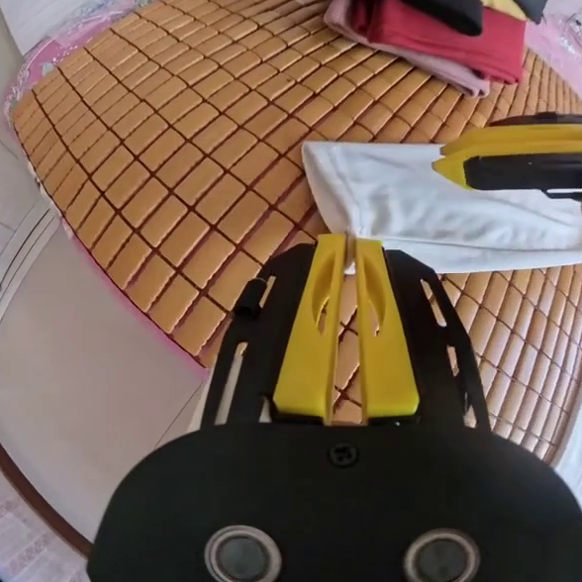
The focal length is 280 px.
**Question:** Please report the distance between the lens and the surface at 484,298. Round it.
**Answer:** 24 centimeters

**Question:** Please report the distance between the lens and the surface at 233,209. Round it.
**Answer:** 23 centimeters

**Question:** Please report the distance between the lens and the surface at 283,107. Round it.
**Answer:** 25 centimeters

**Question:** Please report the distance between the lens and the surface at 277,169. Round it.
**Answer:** 24 centimeters

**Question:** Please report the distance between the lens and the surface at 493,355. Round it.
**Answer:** 23 centimeters

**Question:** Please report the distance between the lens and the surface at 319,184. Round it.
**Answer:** 23 centimeters

